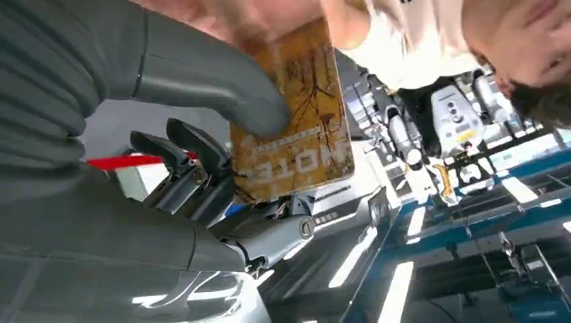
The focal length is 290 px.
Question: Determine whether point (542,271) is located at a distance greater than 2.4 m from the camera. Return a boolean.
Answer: false

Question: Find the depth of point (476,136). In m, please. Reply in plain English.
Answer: About 1.69 m from the camera.

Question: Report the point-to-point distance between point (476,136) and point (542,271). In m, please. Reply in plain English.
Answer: I'd say 0.79 m.

